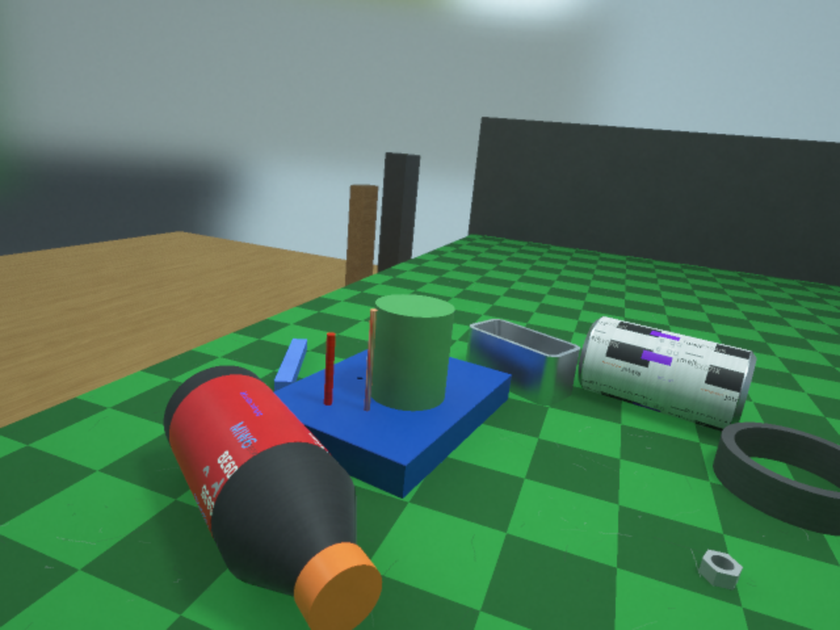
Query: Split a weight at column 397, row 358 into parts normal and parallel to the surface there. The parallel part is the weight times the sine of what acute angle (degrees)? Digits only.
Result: 90
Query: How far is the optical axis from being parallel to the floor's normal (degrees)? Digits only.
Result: 73
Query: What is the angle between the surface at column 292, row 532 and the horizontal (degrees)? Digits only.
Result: 44
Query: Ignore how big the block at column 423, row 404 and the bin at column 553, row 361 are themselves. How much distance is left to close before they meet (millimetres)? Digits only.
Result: 13
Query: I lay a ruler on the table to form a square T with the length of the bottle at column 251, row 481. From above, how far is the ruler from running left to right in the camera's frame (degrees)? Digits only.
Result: 37
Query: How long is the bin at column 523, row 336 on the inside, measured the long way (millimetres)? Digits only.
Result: 85
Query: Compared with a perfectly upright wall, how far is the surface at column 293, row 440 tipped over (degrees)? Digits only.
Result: 77
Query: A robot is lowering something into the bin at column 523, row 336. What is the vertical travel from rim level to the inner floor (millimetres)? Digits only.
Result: 39
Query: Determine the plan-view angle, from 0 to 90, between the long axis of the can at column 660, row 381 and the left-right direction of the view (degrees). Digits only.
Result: 34
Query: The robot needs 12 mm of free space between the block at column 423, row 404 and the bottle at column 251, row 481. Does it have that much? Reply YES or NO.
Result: NO
